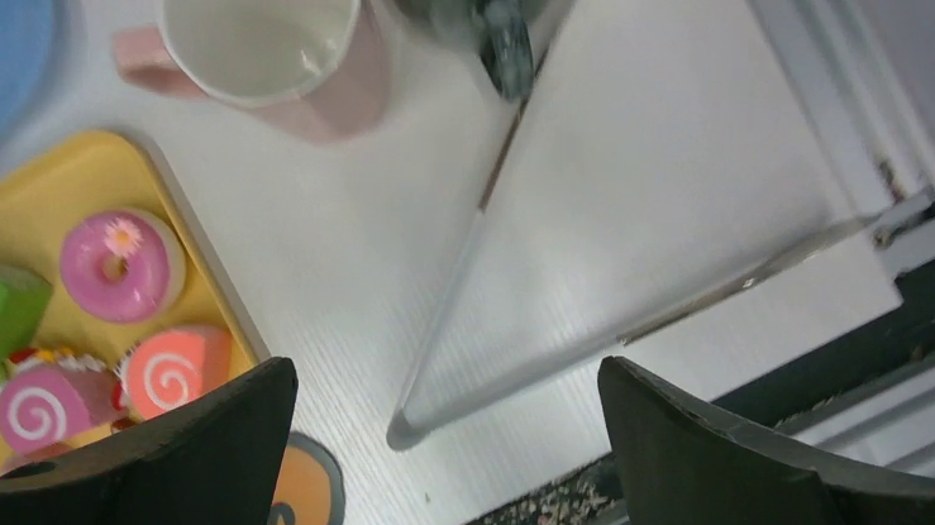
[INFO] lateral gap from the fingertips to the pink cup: 3.5in to the left
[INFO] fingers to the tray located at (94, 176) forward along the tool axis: 7.6in
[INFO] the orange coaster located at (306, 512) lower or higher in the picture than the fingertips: lower
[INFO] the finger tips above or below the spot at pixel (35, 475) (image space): above
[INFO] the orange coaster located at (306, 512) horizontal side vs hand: left
